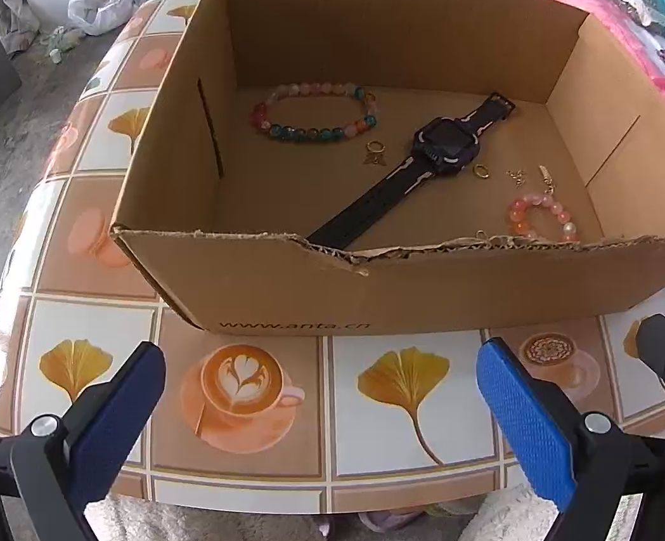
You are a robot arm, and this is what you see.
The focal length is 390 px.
<question>does the spot at pixel (364, 269) sit further than 20 cm away from the lens
Return a boolean.</question>
<answer>False</answer>
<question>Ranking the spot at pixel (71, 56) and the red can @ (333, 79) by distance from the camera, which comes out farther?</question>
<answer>No red can in this image</answer>
<question>Which is the more faraway one, the spot at pixel (370, 495) or the cardboard box @ (447, 290)?</question>
<answer>The spot at pixel (370, 495)</answer>
<question>Is the spot at pixel (461, 406) further away from the camera than the spot at pixel (319, 11)? Return a boolean.</question>
<answer>False</answer>
<question>At which pixel can you see a black watch, and how far away, in centimeters?</question>
<answer>(422, 164), 26 cm</answer>
